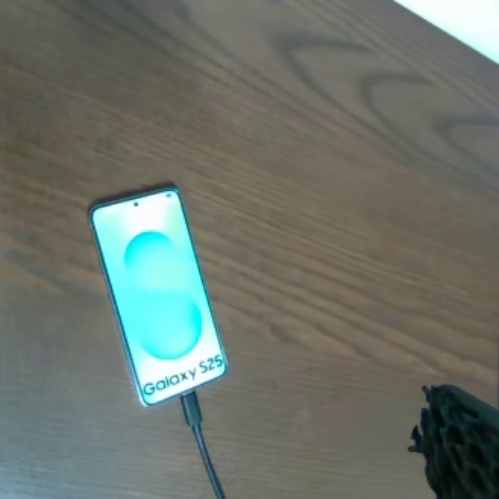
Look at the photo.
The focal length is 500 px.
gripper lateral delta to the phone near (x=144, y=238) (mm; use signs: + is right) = -35
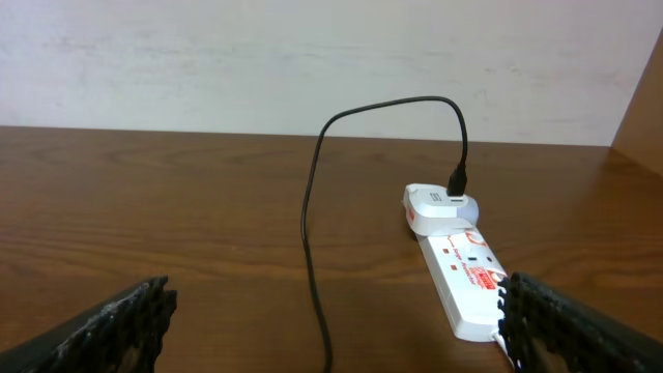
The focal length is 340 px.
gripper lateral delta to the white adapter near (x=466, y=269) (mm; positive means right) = 126
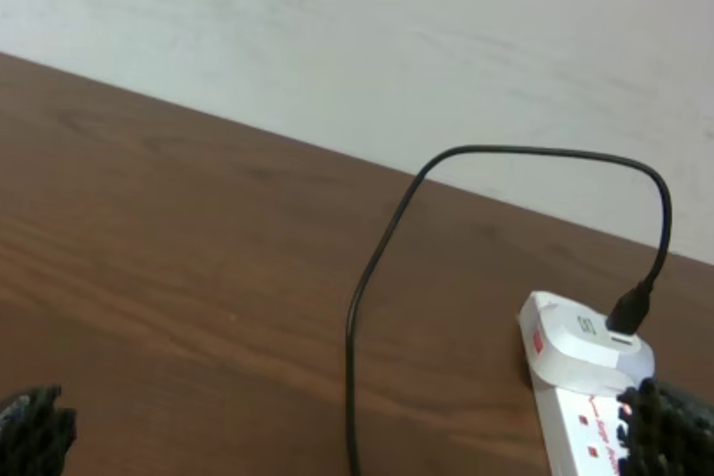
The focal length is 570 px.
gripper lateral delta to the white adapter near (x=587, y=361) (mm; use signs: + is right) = 148
